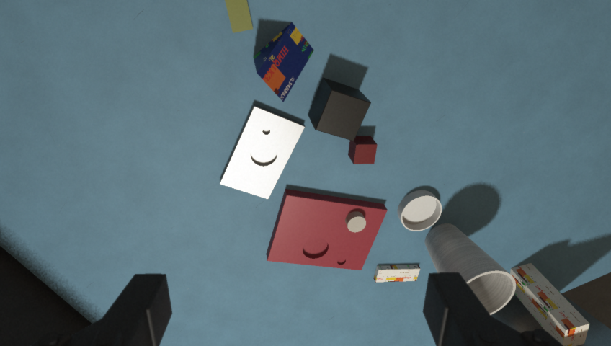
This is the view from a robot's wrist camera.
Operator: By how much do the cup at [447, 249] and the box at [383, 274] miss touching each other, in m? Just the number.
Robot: 0.032
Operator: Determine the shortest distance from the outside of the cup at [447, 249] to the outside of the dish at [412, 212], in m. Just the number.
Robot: 0.021
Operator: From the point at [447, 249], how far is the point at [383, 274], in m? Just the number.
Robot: 0.125
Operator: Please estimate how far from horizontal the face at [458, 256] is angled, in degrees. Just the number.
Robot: 83
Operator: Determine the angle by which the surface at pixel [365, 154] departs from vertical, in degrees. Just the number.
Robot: 90
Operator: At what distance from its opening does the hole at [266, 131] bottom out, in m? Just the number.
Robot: 0.006
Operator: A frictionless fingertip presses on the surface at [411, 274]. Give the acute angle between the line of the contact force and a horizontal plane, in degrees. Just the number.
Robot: 90
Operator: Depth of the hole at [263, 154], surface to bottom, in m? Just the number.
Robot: 0.006
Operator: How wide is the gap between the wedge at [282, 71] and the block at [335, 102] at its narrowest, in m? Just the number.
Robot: 0.033
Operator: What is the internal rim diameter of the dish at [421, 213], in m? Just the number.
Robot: 0.062
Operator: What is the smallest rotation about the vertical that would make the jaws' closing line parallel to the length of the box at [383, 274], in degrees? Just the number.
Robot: 6
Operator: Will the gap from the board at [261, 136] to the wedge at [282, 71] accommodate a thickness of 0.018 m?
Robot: yes
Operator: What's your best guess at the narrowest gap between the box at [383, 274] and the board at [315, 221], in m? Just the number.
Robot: 0.034
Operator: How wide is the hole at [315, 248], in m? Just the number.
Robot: 0.041
